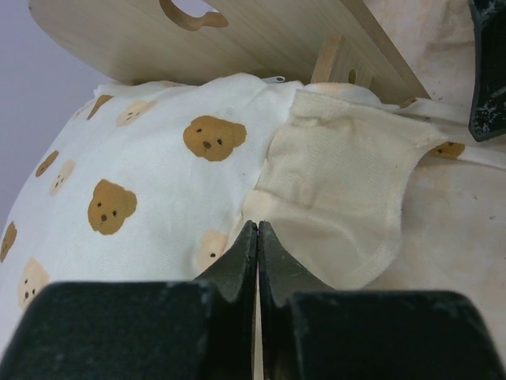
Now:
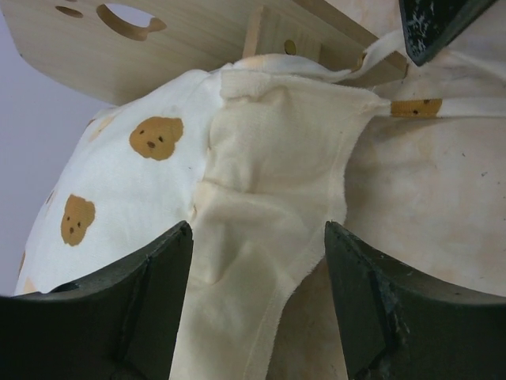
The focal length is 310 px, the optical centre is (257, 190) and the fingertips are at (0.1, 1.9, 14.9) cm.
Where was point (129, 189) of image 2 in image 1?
[176, 185]
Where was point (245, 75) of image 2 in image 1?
[324, 100]
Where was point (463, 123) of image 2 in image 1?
[479, 170]
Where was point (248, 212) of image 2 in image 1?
[307, 227]
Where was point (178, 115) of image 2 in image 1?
[239, 120]
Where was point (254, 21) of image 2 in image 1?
[329, 47]
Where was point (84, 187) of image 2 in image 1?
[121, 174]
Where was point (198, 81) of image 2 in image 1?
[255, 89]
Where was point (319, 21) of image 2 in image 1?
[382, 59]
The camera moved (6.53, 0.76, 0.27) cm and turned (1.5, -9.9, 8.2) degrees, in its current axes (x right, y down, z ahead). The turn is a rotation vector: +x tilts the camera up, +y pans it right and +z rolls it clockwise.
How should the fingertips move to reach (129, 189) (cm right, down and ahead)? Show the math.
Same point in image 1: (176, 185)
Lens distortion: small
Without the rotation = (176, 185) rotated by (-1.5, 9.9, -8.2) degrees = (232, 201)
Shift in x = 232 - 129 = 103 px
Pixels from centre = 232 - 257 = -25 px
Depth = (focal length * move right - pixels from centre * move ahead) / shift = (310 * 6.53 - (-25) * 0.27) / 103 = (2024.3 - (-6.75)) / 103 = 2031.05 / 103 = 19.7 cm
Right of the camera = (x - centre x) * depth / focal length = (129 - 257) * 19.7 / 310 = -8.1 cm
Down from the camera = (y - centre y) * depth / focal length = (189 - 190) * 19.7 / 310 = -0.1 cm
From the fingertips = (right, down, depth) - fingertips = (-8.1, -0.1, 19.7) - (0.1, 1.9, 14.9) = (-8.2, -2.0, 4.8) cm
Is that point where the fingertips would close? no
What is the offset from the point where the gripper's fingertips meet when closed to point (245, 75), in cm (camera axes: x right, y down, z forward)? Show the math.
Same point in image 1: (324, 100)
Lens distortion: small
Without the rotation = (324, 100) rotated by (-1.5, 9.9, -8.2) degrees = (368, 92)
Shift in x = 368 - 245 = 123 px
Pixels from centre = 368 - 257 = 111 px
Depth = (focal length * move right - pixels from centre * move ahead) / shift = (310 * 6.53 - 111 * 0.27) / 123 = (2024.3 - 29.97) / 123 = 1994.33 / 123 = 16.2 cm
Right of the camera = (x - centre x) * depth / focal length = (245 - 257) * 16.2 / 310 = -0.6 cm
Down from the camera = (y - centre y) * depth / focal length = (75 - 190) * 16.2 / 310 = -6.0 cm
From the fingertips = (right, down, depth) - fingertips = (-0.6, -6.0, 16.2) - (0.1, 1.9, 14.9) = (-0.7, -7.9, 1.3) cm
Is that point where the fingertips would close? no
